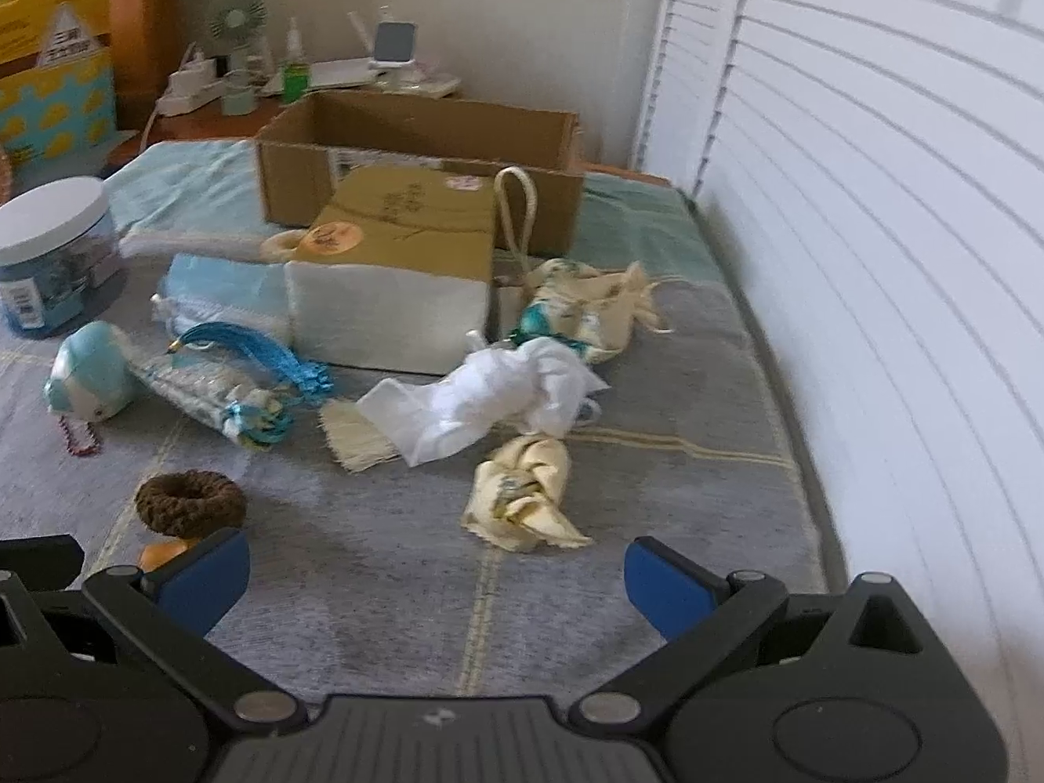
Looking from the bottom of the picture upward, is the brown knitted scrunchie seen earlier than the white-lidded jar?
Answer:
Yes.
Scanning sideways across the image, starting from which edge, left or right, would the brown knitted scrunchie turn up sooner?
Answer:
Left.
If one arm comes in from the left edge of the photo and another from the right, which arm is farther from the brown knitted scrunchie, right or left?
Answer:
Right.
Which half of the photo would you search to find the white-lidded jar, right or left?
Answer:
Left.
